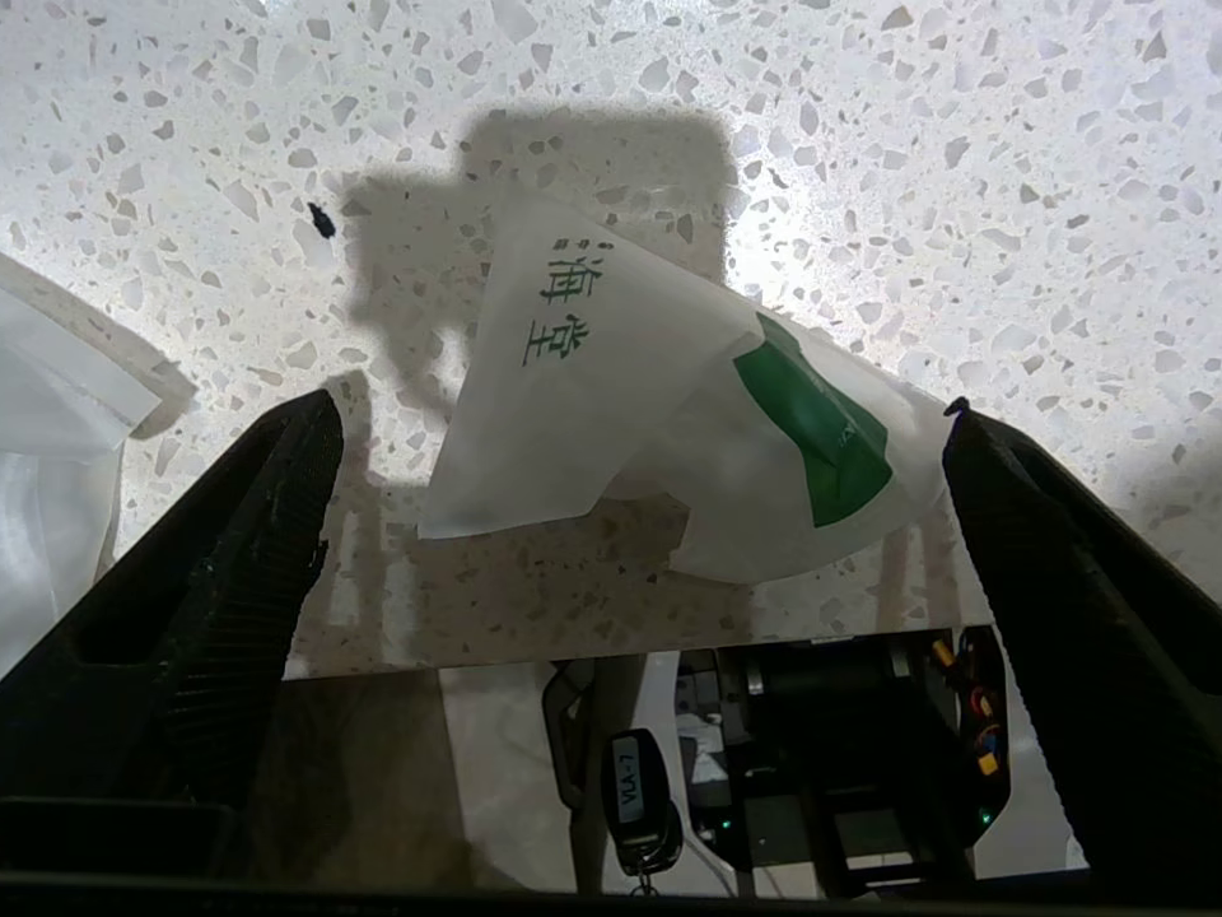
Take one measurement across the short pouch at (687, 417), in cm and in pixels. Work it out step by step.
Actual size ~ 7.5 cm
Edges: (471, 364), (946, 482)
Size in the image = sqrt((946 - 471)**2 + (482 - 364)**2) = 489 px
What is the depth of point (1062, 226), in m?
0.138
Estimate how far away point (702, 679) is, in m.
0.878
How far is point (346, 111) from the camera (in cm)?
14.1
